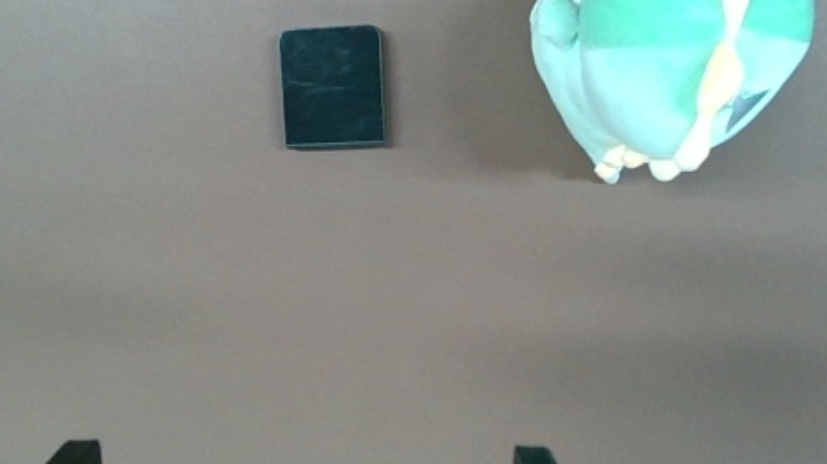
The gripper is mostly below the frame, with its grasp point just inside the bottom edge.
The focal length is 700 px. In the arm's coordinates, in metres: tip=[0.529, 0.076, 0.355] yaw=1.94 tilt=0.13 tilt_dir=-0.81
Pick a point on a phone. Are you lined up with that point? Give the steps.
Phone: pixel (333, 87)
Spot straight below the gripper: (398, 209)
Offset right in the picture: about -0.045 m
Offset up in the picture: about 0.089 m
Picture right, in the arm's axes = (cos(yaw), sin(yaw)) = (cos(1.94), sin(1.94)) = (-0.361, 0.933)
Picture up, in the arm's axes = (-sin(yaw), cos(yaw)) = (-0.933, -0.361)
Move = offset right * picture right + offset up * picture up = -0.045 * (-0.361, 0.933) + 0.089 * (-0.933, -0.361) = (-0.067, -0.074) m
Goal = tip + move = (0.529, 0.076) + (-0.067, -0.074) = (0.462, 0.002) m
Distance to move = sqrt((-0.067)^2 + (-0.074)^2) = 0.100 m
Lined up (within 0.02 m)? 0.100 >= 0.02, so no
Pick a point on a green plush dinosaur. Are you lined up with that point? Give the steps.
Green plush dinosaur: pixel (676, 33)
Spot straight below the gripper: (398, 209)
Offset right in the picture: about 0.135 m
Offset up in the picture: about 0.110 m
Picture right, in the arm's axes = (cos(yaw), sin(yaw)) = (cos(1.94), sin(1.94)) = (-0.361, 0.933)
Picture up, in the arm's axes = (-sin(yaw), cos(yaw)) = (-0.933, -0.361)
Move = offset right * picture right + offset up * picture up = 0.135 * (-0.361, 0.933) + 0.110 * (-0.933, -0.361) = (-0.151, 0.086) m
Goal = tip + move = (0.529, 0.076) + (-0.151, 0.086) = (0.378, 0.162) m
Distance to move = sqrt((-0.151)^2 + 0.086^2) = 0.174 m
Lined up (within 0.02 m)? 0.174 >= 0.02, so no
